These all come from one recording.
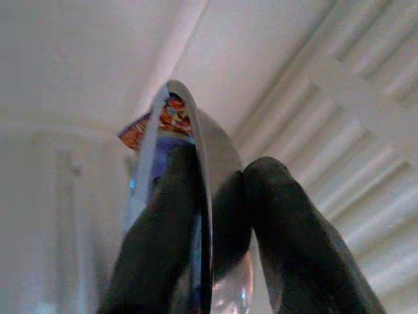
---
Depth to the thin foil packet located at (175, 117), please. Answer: Approx. 12.1 cm.
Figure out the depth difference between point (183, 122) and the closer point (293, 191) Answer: Approx. 4.8 cm.
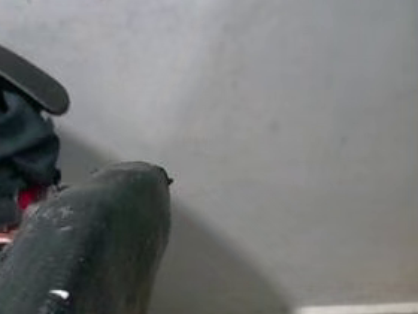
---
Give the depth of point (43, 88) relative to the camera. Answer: Approx. 70.2 cm.
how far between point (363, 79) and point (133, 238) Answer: Approx. 70.9 cm.
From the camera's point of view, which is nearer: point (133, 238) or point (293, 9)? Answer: Point (133, 238).
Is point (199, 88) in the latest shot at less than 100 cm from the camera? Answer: Yes.
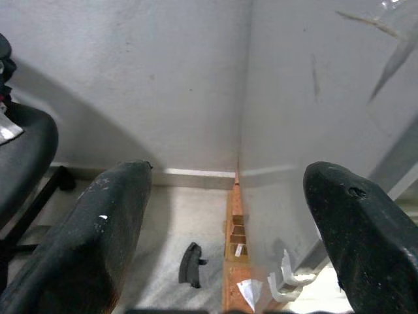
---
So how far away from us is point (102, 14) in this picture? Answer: Approx. 52.3 cm.
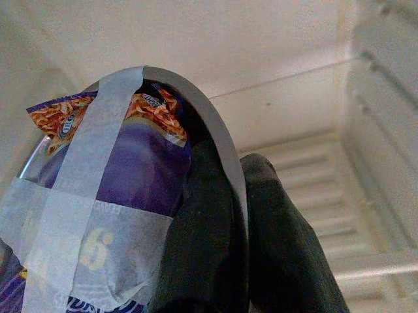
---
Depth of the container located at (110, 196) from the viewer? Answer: Approx. 8.4 cm.
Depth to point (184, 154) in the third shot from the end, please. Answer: Approx. 86.3 cm.
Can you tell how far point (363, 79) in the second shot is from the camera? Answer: Approx. 75.4 cm.
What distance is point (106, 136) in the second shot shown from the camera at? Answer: Approx. 87.0 cm.
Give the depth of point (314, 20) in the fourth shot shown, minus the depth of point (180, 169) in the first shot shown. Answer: 16.3 cm.
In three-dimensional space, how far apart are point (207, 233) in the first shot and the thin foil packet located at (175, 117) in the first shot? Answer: Approx. 6.8 cm.
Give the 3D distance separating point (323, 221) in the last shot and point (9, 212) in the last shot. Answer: Approx. 30.9 cm.
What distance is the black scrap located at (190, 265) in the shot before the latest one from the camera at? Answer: Approx. 77.9 cm.
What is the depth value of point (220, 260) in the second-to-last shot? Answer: Approx. 78.8 cm.
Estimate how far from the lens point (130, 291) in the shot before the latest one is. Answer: Approx. 74.2 cm.
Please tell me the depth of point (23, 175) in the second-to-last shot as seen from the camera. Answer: Approx. 46.2 cm.
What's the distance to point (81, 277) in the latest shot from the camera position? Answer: Approx. 7.7 cm.
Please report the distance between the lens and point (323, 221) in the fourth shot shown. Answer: Approx. 31.7 cm.
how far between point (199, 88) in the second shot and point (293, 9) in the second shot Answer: Approx. 16.5 cm.
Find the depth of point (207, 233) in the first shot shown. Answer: Approx. 6.7 cm.
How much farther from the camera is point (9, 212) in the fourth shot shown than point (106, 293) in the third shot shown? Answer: 5.0 cm.
